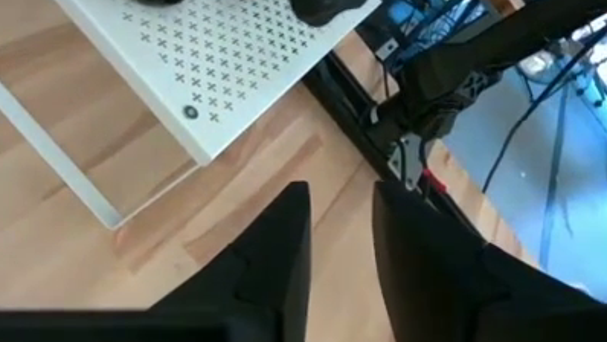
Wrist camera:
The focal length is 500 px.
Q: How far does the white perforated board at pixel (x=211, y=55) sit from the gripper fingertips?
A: 24.2 centimeters.
